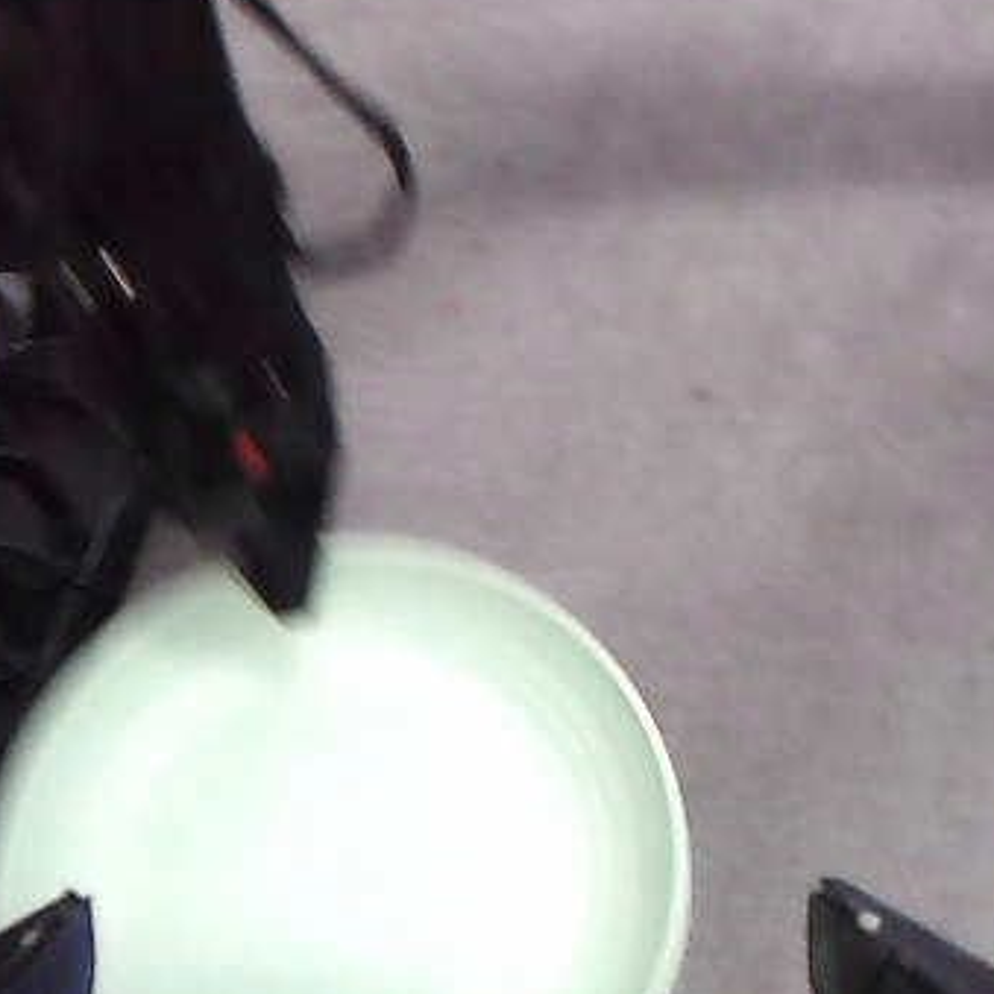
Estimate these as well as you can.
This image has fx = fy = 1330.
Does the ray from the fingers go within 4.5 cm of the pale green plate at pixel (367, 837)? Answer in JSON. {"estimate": false}
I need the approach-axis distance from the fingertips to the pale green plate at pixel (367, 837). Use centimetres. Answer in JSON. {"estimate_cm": 22.0}
